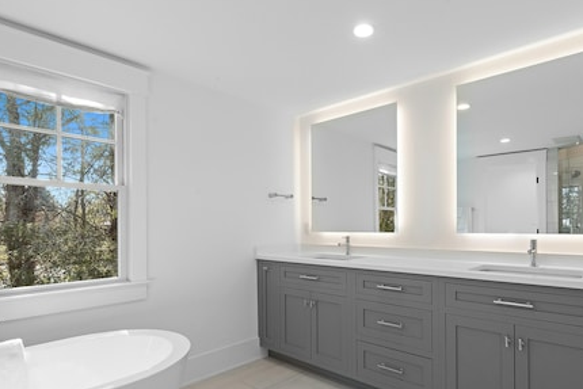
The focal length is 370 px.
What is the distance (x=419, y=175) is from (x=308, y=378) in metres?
1.80

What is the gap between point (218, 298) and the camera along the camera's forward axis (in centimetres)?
305

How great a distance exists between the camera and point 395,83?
2.92 meters

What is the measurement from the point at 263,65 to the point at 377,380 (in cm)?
228

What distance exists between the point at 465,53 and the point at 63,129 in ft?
8.53

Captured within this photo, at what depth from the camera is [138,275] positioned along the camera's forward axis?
2.63m

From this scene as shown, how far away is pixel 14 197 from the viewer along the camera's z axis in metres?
2.33

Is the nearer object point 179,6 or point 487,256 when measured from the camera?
point 179,6

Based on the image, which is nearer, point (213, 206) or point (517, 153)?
point (517, 153)

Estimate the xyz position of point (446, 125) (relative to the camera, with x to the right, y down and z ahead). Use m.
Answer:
(1.14, -0.50, 2.69)

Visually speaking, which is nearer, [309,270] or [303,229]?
[309,270]

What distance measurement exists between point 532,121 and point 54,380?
10.2 ft

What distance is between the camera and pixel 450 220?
2.64 metres

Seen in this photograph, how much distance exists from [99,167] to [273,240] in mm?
1541

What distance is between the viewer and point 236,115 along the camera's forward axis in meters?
3.33

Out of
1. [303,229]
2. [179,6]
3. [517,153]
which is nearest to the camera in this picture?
[179,6]

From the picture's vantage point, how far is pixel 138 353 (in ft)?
6.75

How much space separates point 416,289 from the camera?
2.19 m

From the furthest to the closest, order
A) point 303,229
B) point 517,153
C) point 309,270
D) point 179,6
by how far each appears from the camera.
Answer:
point 303,229, point 309,270, point 517,153, point 179,6

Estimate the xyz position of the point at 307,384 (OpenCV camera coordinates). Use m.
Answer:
(0.12, 1.43, 2.67)

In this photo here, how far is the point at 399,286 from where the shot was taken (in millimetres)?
2286

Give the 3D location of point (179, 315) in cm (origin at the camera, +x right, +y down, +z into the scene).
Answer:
(-83, 92, 281)

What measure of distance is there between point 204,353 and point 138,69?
2.13 metres
